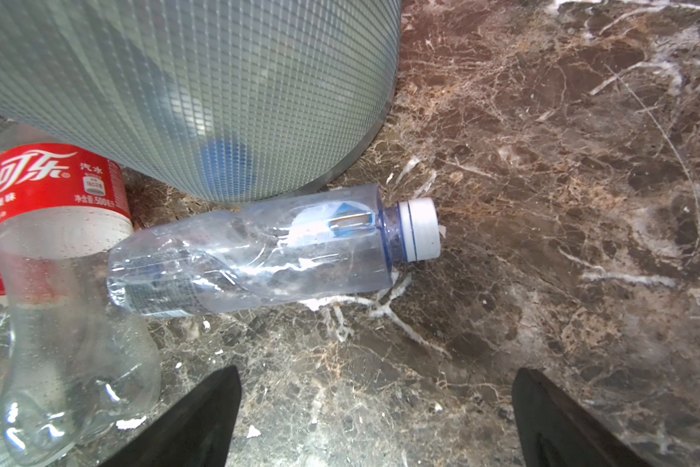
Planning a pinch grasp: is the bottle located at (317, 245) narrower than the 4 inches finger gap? yes
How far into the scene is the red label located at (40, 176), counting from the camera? 7 inches
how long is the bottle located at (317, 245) 7 inches
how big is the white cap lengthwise 1 inch
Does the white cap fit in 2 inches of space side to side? yes
